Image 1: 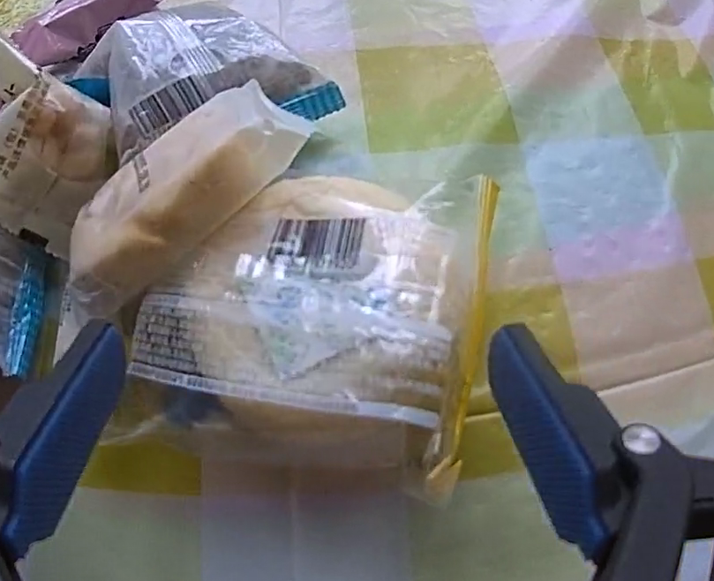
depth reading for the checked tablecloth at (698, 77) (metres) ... 0.201
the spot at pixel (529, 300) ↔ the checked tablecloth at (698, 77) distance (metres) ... 0.146
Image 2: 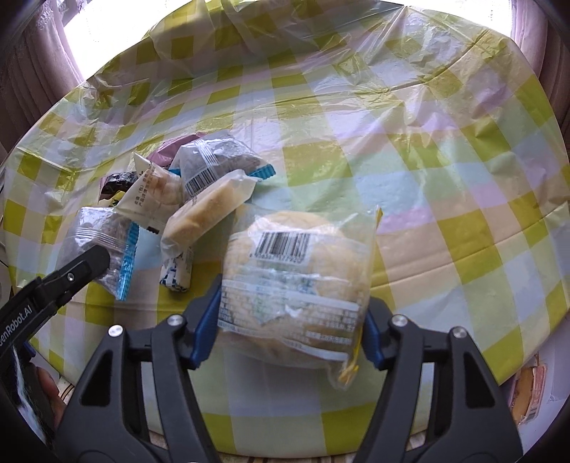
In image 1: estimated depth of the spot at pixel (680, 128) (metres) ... 0.191
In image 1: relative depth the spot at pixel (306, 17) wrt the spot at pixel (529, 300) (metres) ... 0.052
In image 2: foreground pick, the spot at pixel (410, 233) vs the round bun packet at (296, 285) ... round bun packet at (296, 285)
